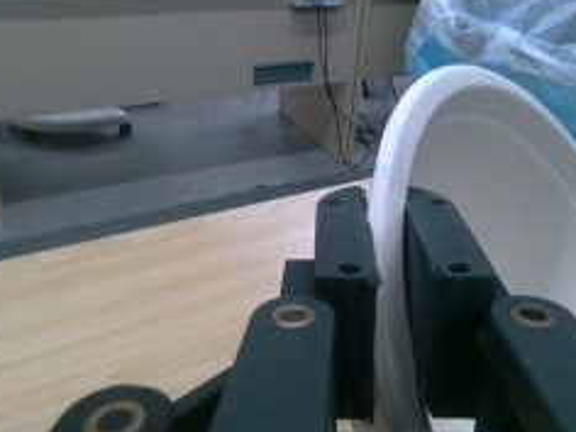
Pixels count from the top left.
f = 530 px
What's nearer the camera in this picture, the spot at pixel x=391, y=96 or the spot at pixel x=425, y=233?
[A] the spot at pixel x=425, y=233 [B] the spot at pixel x=391, y=96
A
Camera distance of the spot at pixel x=154, y=76?
[A] 5.1 ft [B] 2.9 ft [C] 1.6 ft
A
Could you tell me how far apart the spot at pixel x=154, y=76 and the spot at pixel x=59, y=64 really are?
[A] 1.2 ft [B] 0.8 ft
B
Quick check: how far is the spot at pixel x=242, y=423 from the spot at pixel x=20, y=111?
[A] 5.2 ft [B] 9.5 ft
A
From the camera, how far is the spot at pixel x=242, y=423?
[A] 0.3 ft [B] 0.2 ft
B
